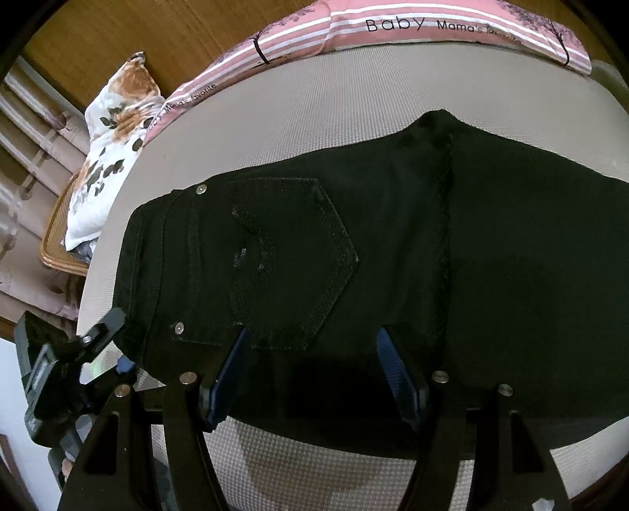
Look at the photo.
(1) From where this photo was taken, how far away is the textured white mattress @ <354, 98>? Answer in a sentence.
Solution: The camera is separated from the textured white mattress @ <354, 98> by 21.9 cm.
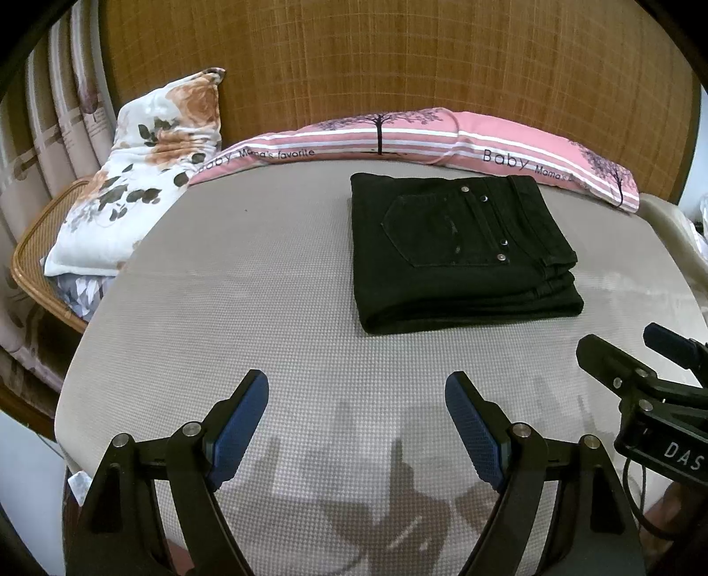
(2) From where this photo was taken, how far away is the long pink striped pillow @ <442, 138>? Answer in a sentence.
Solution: The camera is separated from the long pink striped pillow @ <442, 138> by 40.2 cm.
